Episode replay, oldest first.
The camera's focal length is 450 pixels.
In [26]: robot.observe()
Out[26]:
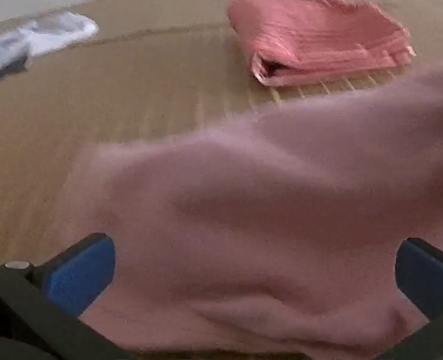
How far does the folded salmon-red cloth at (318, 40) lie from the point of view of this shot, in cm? Approximately 55.9 cm.
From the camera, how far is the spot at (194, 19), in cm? Approximately 94.9 cm.
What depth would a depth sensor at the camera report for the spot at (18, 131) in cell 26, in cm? Approximately 54.2 cm.
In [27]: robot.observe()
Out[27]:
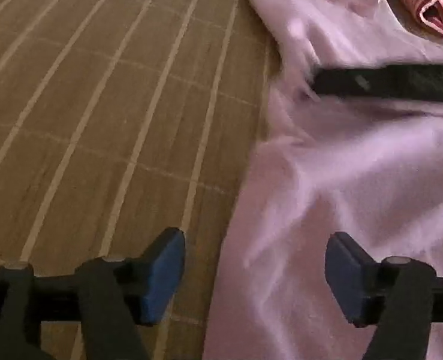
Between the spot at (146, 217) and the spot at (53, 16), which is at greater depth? The spot at (53, 16).
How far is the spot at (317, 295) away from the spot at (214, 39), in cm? Approximately 18.7 cm.
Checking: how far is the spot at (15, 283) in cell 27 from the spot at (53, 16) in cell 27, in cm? Approximately 22.0 cm.
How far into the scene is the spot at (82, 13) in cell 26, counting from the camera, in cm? Approximately 134.1 cm.
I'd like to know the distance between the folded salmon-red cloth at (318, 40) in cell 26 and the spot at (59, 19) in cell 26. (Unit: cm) Approximately 73.9 cm.
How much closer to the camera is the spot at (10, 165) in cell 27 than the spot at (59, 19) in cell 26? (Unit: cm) 83.5 cm.
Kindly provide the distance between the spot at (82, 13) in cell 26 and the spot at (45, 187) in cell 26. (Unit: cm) Approximately 112.0 cm.
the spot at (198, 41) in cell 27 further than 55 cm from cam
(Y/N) N.
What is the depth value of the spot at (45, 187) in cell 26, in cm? Approximately 40.5 cm.
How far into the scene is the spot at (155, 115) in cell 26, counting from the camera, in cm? Approximately 51.1 cm.
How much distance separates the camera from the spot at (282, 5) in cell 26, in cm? Approximately 64.9 cm.
